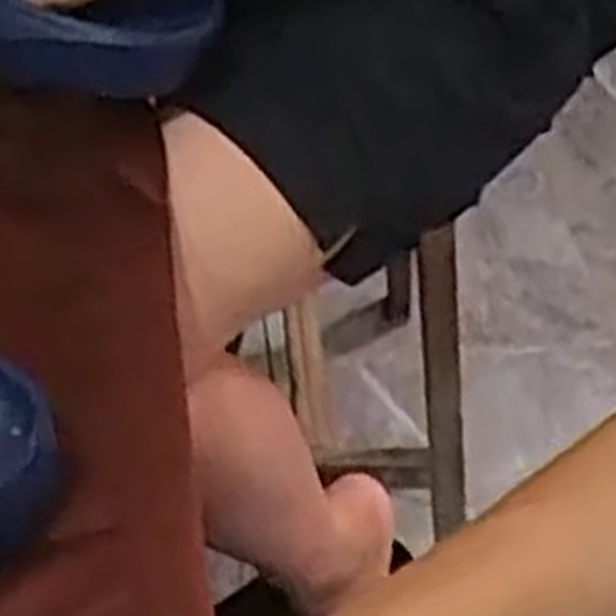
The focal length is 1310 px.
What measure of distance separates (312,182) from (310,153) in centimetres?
1.6

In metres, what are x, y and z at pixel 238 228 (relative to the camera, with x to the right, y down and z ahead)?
(-0.037, -0.042, 0.698)

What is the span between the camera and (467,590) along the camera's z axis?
395 millimetres

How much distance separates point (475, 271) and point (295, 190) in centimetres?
90.9

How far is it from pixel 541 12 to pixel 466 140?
0.082 metres

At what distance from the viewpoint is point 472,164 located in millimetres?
823

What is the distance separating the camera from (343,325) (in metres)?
1.458

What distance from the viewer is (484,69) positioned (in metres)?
0.772

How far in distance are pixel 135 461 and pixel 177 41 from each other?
26.7 cm

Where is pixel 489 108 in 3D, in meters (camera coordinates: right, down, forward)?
(0.105, -0.116, 0.793)

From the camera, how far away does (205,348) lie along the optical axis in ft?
2.432

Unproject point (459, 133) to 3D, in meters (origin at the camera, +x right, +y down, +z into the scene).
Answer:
(0.087, -0.101, 0.786)

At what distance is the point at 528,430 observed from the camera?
145.1 cm

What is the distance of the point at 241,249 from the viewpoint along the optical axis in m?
0.708

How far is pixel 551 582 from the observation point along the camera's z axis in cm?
40.2

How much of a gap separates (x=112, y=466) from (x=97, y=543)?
0.123ft

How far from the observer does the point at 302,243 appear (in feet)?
2.439
